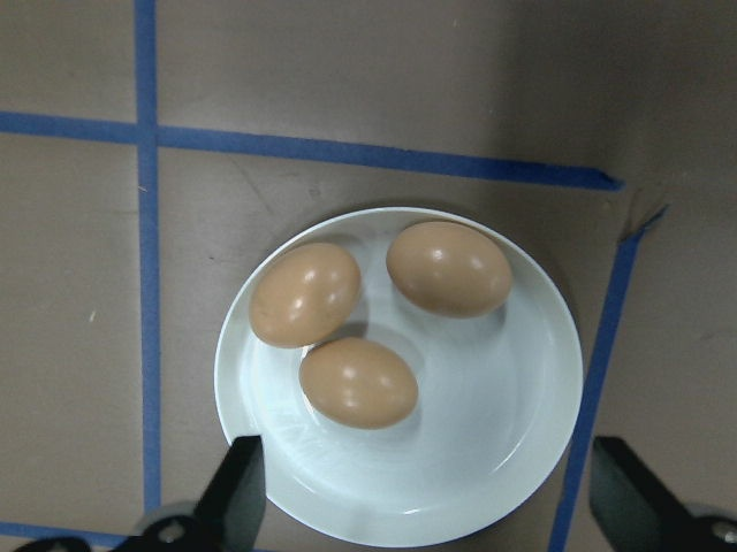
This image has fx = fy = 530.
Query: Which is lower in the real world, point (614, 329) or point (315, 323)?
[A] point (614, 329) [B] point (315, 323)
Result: [A] point (614, 329)
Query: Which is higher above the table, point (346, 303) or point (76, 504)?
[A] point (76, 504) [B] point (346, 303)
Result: [B] point (346, 303)
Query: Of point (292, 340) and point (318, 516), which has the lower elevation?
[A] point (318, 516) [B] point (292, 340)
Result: [A] point (318, 516)
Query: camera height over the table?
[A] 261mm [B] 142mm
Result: [A] 261mm
